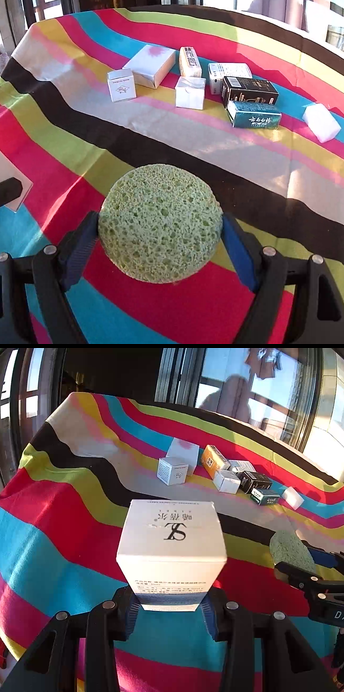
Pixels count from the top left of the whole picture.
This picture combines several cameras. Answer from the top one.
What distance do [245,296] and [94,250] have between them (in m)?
0.12

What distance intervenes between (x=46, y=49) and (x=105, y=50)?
133mm

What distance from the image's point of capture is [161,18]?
33.0 centimetres

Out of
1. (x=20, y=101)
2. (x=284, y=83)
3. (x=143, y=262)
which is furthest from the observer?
(x=284, y=83)

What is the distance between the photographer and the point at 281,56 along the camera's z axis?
263 mm

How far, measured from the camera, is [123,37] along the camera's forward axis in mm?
339

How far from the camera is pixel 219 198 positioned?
159 mm

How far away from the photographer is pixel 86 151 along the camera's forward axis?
197 millimetres

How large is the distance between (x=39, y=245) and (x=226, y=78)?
11.81 inches

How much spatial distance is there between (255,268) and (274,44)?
39.3cm

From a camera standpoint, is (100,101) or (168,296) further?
(100,101)

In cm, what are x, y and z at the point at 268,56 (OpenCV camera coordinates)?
(19.4, -22.2, 27.2)

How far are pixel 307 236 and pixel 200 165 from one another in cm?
13.0

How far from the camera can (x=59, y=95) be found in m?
0.24

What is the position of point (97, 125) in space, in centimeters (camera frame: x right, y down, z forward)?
(-10.0, -6.3, 22.9)

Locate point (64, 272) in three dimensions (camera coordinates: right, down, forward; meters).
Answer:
(-0.045, 0.044, 0.060)

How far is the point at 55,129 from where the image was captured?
0.23m

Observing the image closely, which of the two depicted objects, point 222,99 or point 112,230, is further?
point 222,99

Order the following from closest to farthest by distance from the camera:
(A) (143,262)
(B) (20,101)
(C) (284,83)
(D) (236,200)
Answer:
(A) (143,262) < (D) (236,200) < (B) (20,101) < (C) (284,83)

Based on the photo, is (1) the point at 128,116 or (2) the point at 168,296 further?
(1) the point at 128,116

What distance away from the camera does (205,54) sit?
0.31 meters

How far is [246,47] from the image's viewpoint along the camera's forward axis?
0.28m

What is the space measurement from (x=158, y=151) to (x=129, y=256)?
12.4 centimetres
